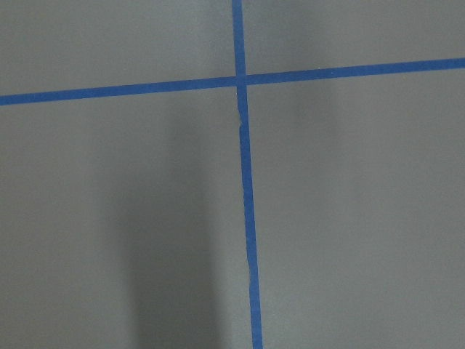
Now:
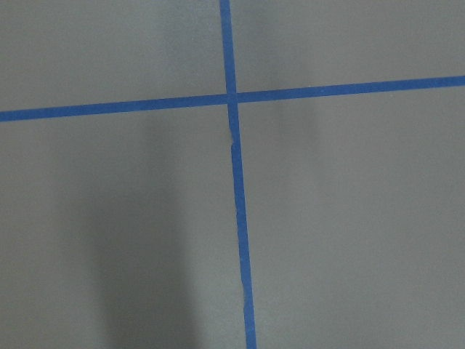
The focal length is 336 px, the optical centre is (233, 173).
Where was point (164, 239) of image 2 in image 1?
[173, 218]
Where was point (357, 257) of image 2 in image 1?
[366, 243]
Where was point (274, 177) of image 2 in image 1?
[282, 159]
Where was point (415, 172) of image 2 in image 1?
[429, 157]
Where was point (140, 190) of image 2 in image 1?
[151, 170]
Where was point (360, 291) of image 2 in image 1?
[368, 277]
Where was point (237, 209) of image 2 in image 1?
[244, 191]
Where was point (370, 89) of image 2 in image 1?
[383, 70]
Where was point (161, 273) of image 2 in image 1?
[170, 251]
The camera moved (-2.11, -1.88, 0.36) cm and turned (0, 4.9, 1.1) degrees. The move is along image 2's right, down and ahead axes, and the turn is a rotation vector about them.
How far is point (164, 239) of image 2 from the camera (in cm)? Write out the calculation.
Match in image 1: (173, 218)
Lens distortion: small
With the camera's turn undone = (173, 218) rotated by (0, -4.9, -1.1) degrees = (144, 220)
Disparity in x = 144 - 164 = -20 px
Pixels from centre = 144 - 233 = -89 px
Depth = (focal length * move right - pixels from centre * move ahead) / disparity = (336 * (-2.11) - (-89) * 0.36) / (-20) = (-708.96 - (-32.04)) / (-20) = -676.92 / (-20) = 33.8 cm
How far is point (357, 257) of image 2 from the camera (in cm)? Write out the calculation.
Match in image 1: (366, 243)
Lens distortion: small
With the camera's turn undone = (366, 243) rotated by (0, -4.9, -1.1) degrees = (335, 239)
Disparity in x = 335 - 357 = -22 px
Pixels from centre = 335 - 233 = 102 px
Depth = (focal length * move right - pixels from centre * move ahead) / disparity = (336 * (-2.11) - 102 * 0.36) / (-22) = (-708.96 - 36.72) / (-22) = -745.68 / (-22) = 33.9 cm
